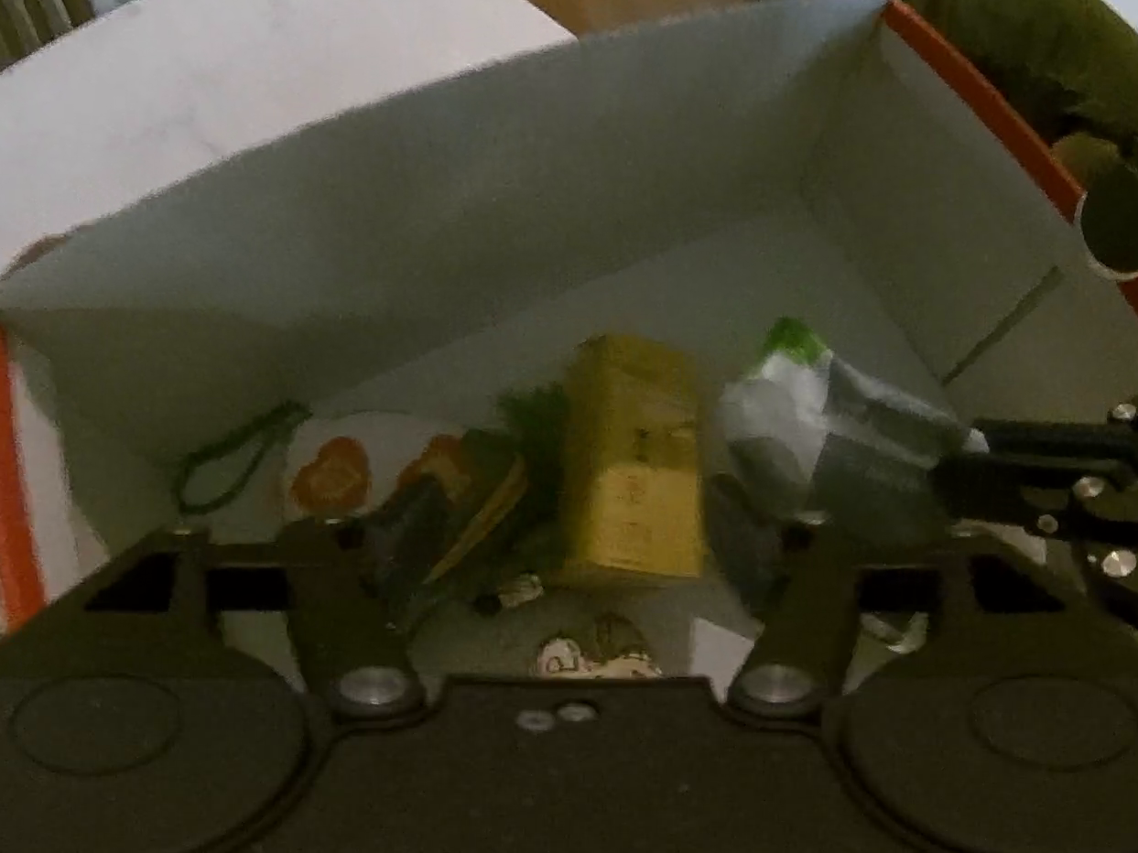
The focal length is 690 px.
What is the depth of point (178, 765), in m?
0.042
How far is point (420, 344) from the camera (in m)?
0.221
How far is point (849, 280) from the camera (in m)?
0.258
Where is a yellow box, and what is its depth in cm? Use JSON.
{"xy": [635, 457], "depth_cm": 18.2}
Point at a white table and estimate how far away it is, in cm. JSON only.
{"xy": [182, 91], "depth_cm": 28.9}
